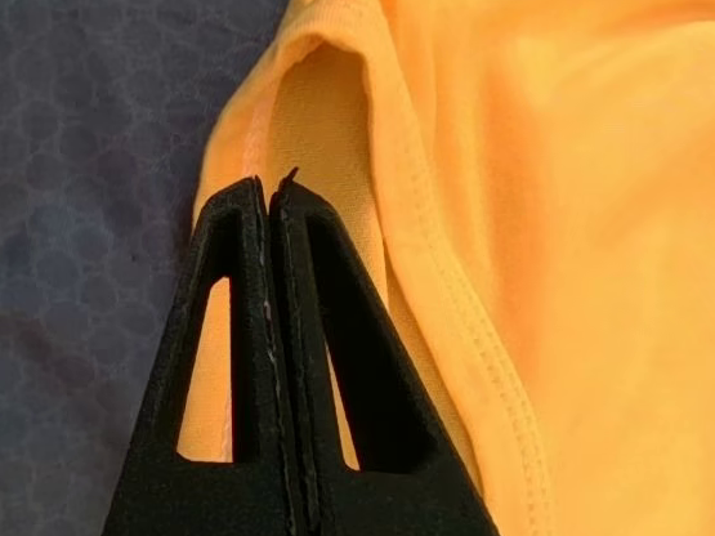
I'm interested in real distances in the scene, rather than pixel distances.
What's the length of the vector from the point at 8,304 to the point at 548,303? ~4.0 inches
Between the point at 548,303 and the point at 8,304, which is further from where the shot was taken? the point at 548,303
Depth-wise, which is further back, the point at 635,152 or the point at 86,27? the point at 635,152
